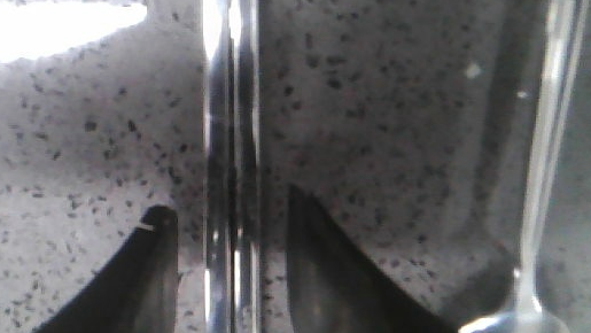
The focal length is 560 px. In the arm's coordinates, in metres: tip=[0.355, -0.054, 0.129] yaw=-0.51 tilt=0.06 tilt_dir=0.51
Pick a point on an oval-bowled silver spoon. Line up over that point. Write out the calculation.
Oval-bowled silver spoon: pixel (522, 332)
Where the gripper would land: (236, 211)
Offset right in the picture ≈ 0.072 m
Offset up in the picture ≈ -0.038 m
Picture right, in the arm's axes = (cos(yaw), sin(yaw)) = (cos(-0.51), sin(-0.51)) = (0.873, -0.488)
Picture up, in the arm's axes = (-sin(yaw), cos(yaw)) = (0.488, 0.873)
Move = offset right × picture right + offset up × picture up = 0.072 × (0.873, -0.488) + (-0.038) × (0.488, 0.873) = (0.044, -0.068) m
Target = tip + move = (0.355, -0.054) + (0.044, -0.068) = (0.399, -0.122) m
Length of the move = √(0.044² + (-0.068)²) = 0.081 m
Lined up to begin with (within 0.02 m)? 0.081 ≥ 0.02, so no
